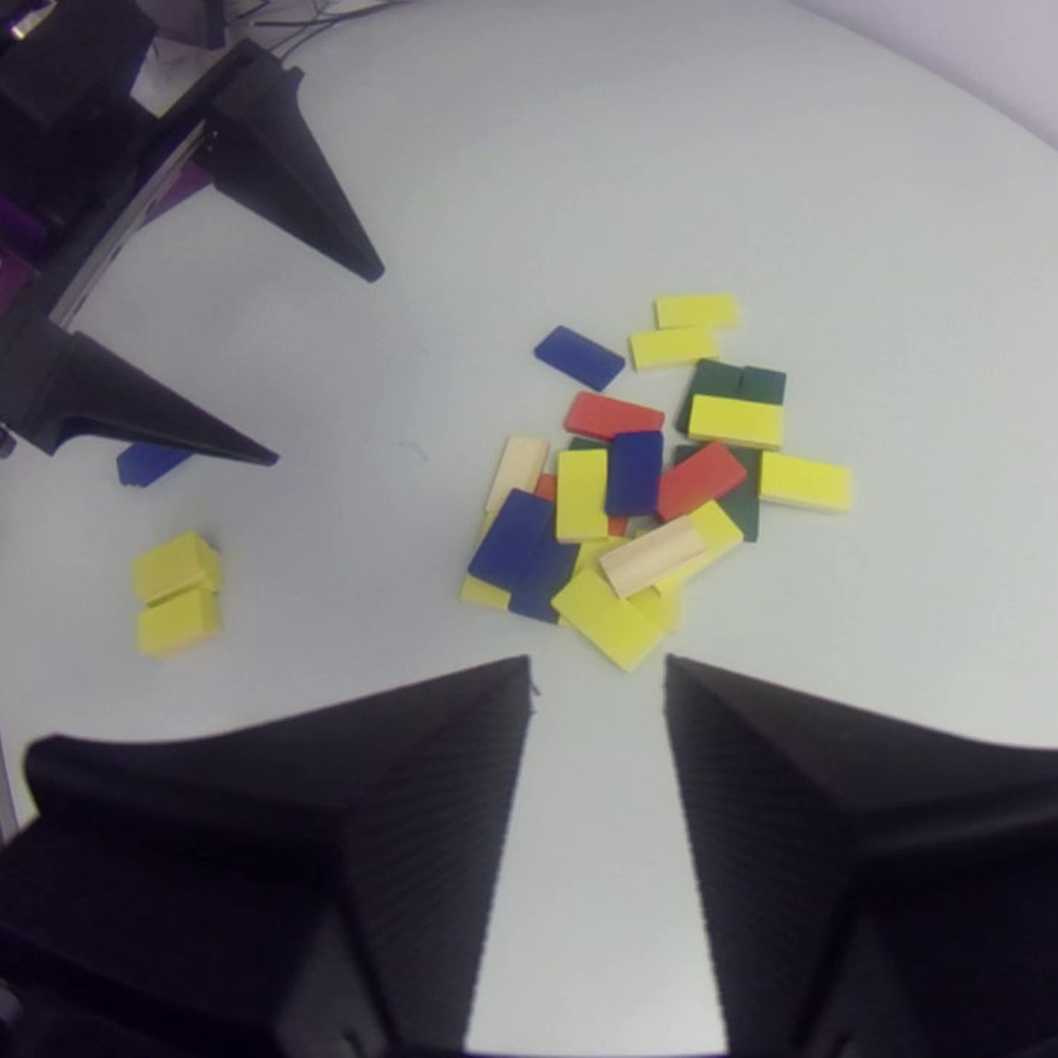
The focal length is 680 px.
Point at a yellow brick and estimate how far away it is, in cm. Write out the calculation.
Position in the image: (726, 420)
Edges: (691, 416), (781, 429)
Apparent size = sqrt((781 - 691)**2 + (429 - 416)**2) = 91 px
Actual size ~ 4.1 cm
Distance from the camera = focal length * actual size / apparent size = 680 * 4.1 / 91 = 30.6 cm
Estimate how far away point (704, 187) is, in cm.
39.7
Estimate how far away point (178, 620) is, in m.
0.263
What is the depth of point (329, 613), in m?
0.279
